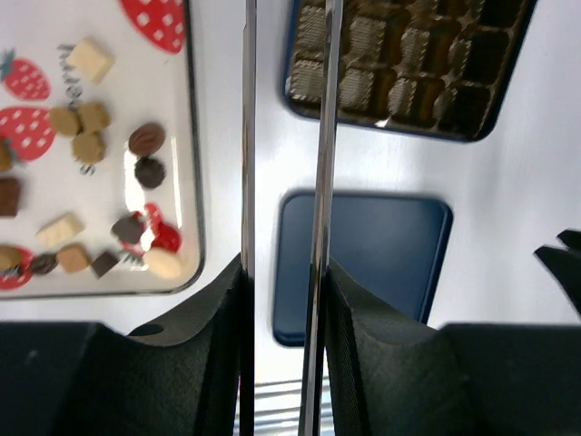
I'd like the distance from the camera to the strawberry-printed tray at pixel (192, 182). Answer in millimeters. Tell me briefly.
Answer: It's roughly 340 mm from the lens.
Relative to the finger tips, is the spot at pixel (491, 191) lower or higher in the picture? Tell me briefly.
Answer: In the picture, the spot at pixel (491, 191) appears higher than the finger tips.
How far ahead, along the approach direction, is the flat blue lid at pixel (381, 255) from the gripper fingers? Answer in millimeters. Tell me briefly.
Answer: Still 140 mm.
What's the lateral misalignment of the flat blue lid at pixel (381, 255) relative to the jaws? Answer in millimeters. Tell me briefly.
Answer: Estimate: 105 mm to the right.
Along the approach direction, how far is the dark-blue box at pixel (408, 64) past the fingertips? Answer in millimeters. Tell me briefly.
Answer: 202 mm or so.
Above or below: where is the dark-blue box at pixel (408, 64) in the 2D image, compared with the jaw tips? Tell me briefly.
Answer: In the 2D image, the dark-blue box at pixel (408, 64) is above the jaw tips.
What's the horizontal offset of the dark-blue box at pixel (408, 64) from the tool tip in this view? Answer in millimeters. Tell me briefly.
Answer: 102 mm to the right, roughly.
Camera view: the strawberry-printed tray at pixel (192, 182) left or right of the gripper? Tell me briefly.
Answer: I'm going with left.
